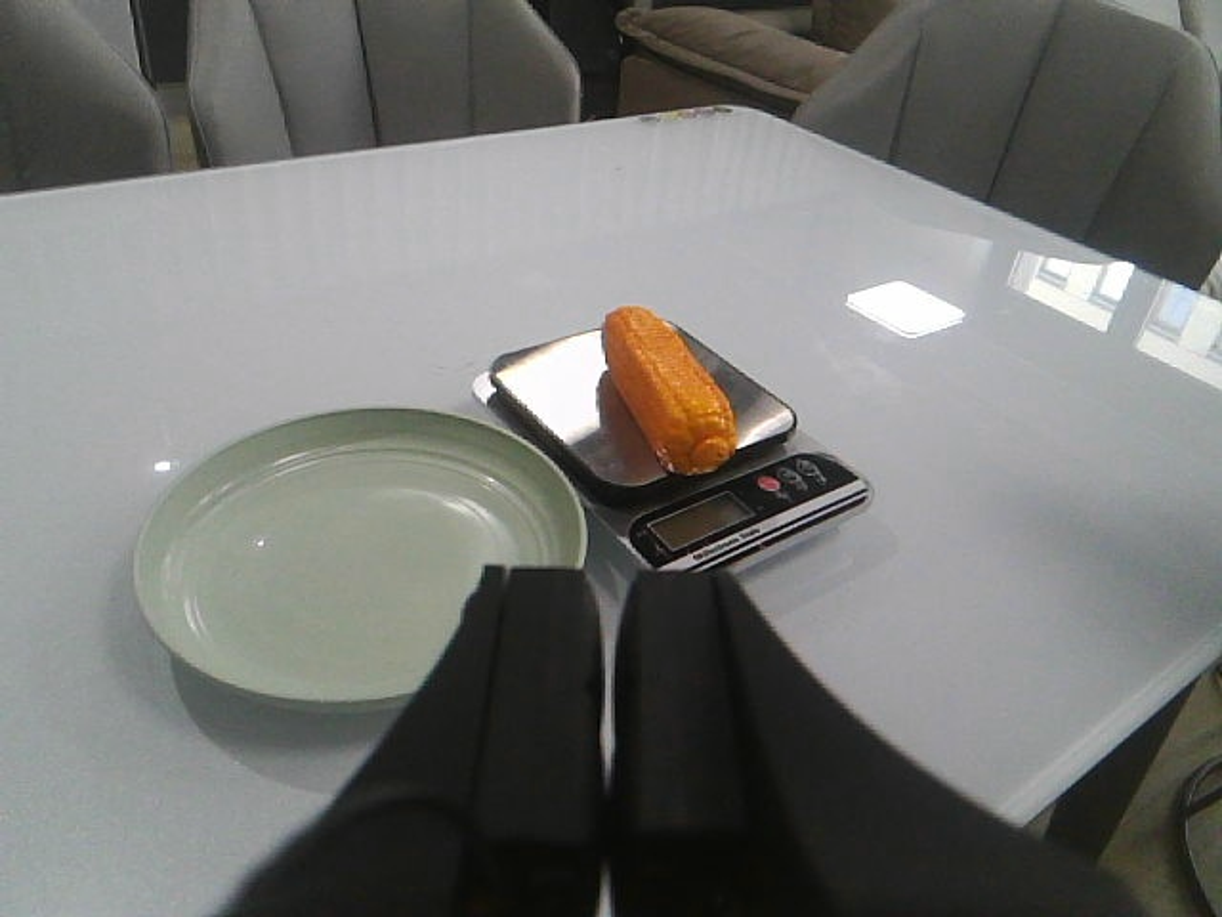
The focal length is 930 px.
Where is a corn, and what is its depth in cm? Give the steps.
Location: (680, 409)
Opposite edges: (631, 409), (703, 366)
Apparent size = √((703 − 631)² + (409 − 366)²) = 84 px
Actual size ≈ 4.4 cm
Depth = focal length × actual size ÷ apparent size = 930 × 4.4 ÷ 84 = 48.7 cm
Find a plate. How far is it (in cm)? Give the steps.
Location: (312, 562)
Opposite edges: (191, 665), (500, 430)
Apparent size = √((500 − 191)² + (665 − 430)²) = 388 px
Actual size ≈ 19.0 cm
Depth = focal length × actual size ÷ apparent size = 930 × 19.0 ÷ 388 = 45.5 cm
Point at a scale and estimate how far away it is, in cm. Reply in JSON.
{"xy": [783, 486], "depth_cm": 49.6}
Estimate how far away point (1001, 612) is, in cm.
47.0
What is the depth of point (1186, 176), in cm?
97.7
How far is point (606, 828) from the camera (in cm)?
7.6
